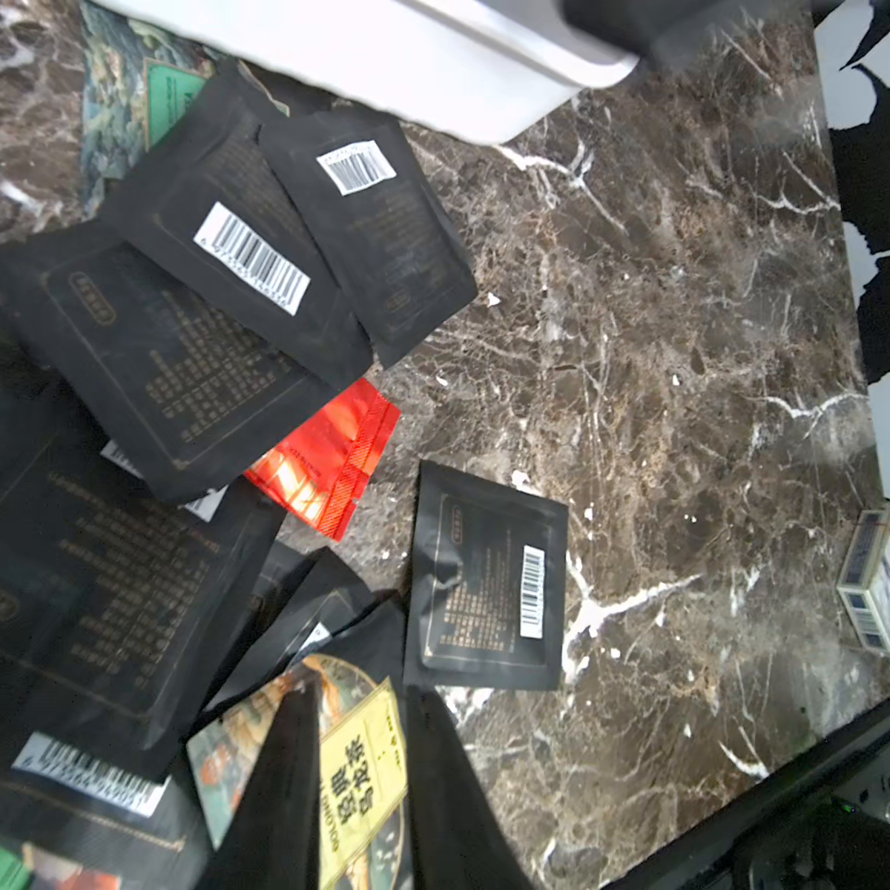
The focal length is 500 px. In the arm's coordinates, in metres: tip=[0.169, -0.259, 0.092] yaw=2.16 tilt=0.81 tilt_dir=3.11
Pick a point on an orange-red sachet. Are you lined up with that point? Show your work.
Orange-red sachet: pixel (317, 471)
Where the gripper would land, going straight down: (259, 640)
Offset right in the picture ≈ 0.018 m
Offset up in the picture ≈ 0.050 m
Picture right, in the arm's axes = (cos(yaw), sin(yaw)) = (cos(2.16), sin(2.16)) = (-0.556, 0.831)
Picture up, in the arm's axes = (-sin(yaw), cos(yaw)) = (-0.831, -0.556)
Move = offset right × picture right + offset up × picture up = 0.018 × (-0.556, 0.831) + 0.050 × (-0.831, -0.556) = (-0.052, -0.013) m
Target = tip + move = (0.169, -0.259) + (-0.052, -0.013) = (0.117, -0.272) m
Length of the move = √((-0.052)² + (-0.013)²) = 0.054 m
Lined up (within 0.02 m)? 0.054 ≥ 0.02, so no
